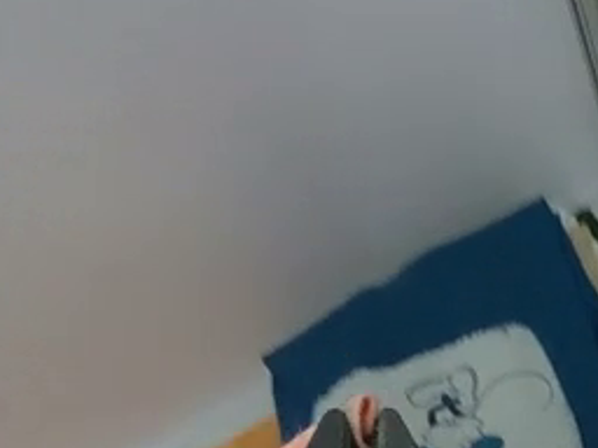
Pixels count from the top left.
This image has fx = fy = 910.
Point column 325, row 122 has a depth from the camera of 26.1 in.
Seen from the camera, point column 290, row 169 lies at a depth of 26.7 in.
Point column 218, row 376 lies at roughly 31.1 in from the camera.
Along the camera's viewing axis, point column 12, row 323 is 27.2 in out.
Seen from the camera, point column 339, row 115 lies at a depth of 26.0 in.
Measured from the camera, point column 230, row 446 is 31.2 in away.
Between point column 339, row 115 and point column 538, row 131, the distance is 6.9 in.
